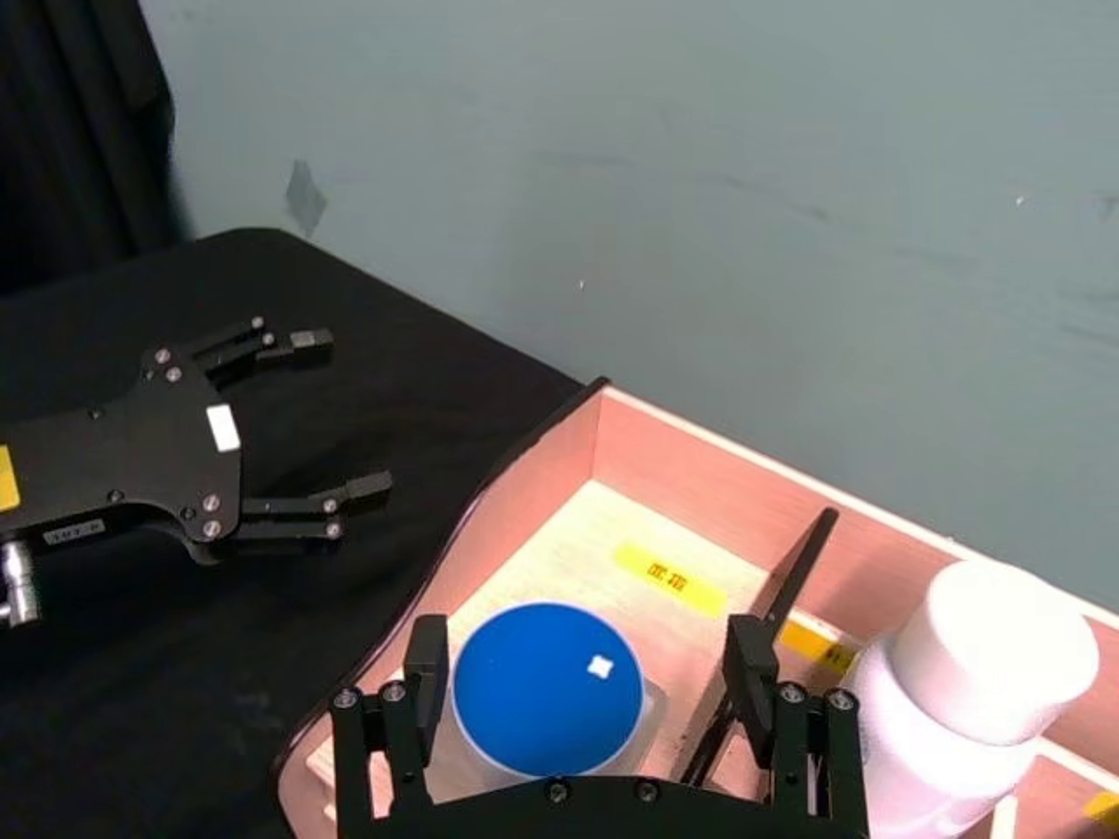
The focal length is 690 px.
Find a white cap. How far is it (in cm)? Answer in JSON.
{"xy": [997, 651], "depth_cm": 14.7}
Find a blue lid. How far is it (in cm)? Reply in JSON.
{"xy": [549, 689], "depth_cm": 18.6}
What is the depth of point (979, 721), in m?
0.151
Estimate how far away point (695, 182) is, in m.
0.412
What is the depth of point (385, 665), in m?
0.242
